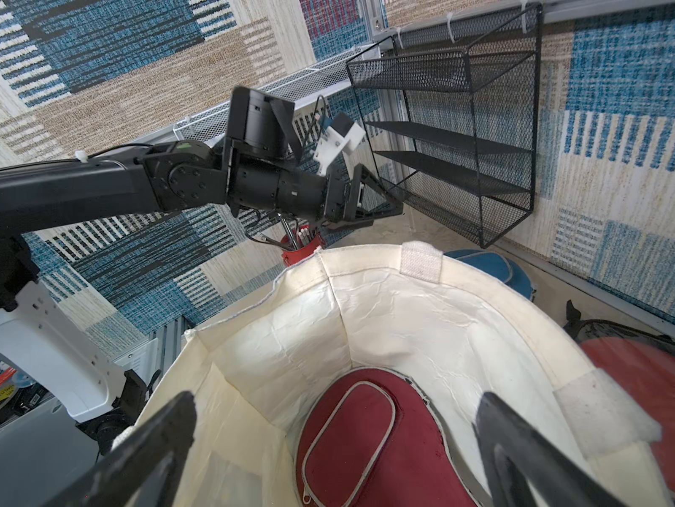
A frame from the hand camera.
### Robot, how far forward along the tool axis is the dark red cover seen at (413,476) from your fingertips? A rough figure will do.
11 centimetres

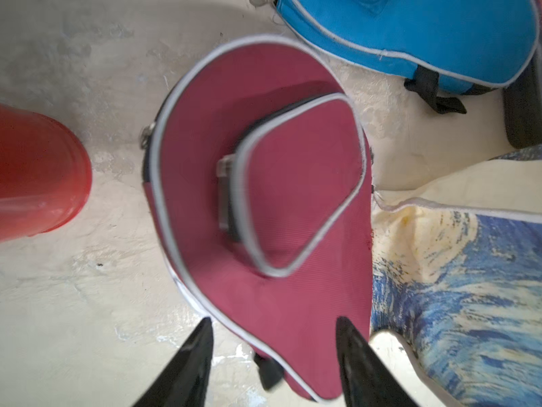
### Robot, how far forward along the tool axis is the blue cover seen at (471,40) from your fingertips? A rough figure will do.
19 centimetres

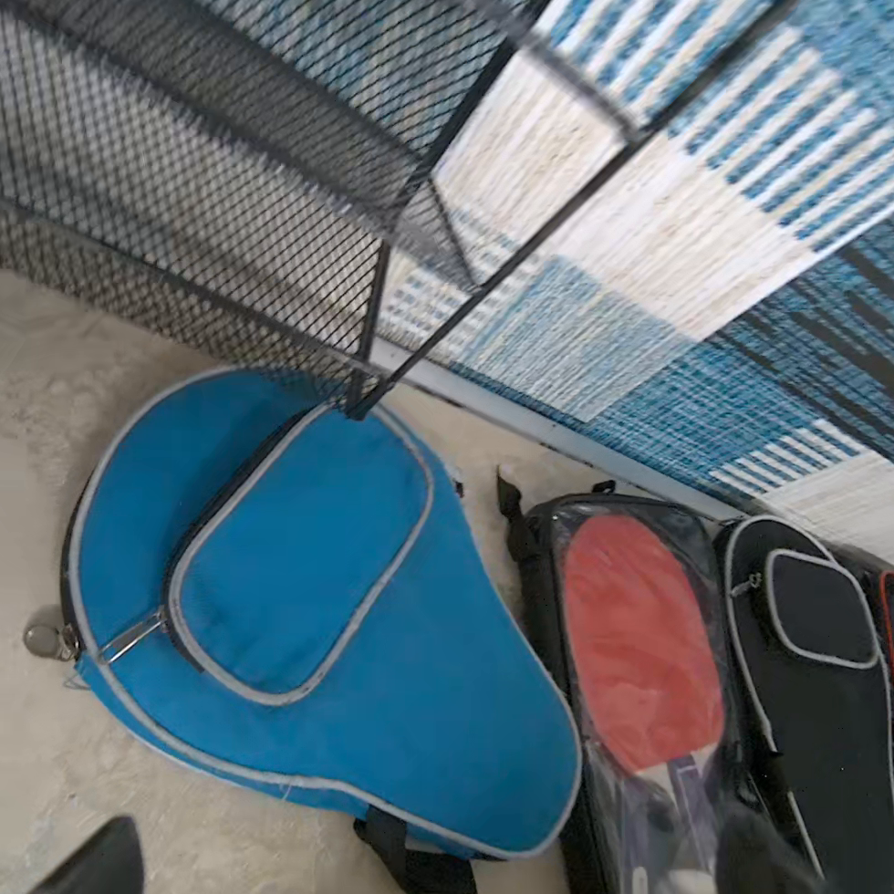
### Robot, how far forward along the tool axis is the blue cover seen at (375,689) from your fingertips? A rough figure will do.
16 centimetres

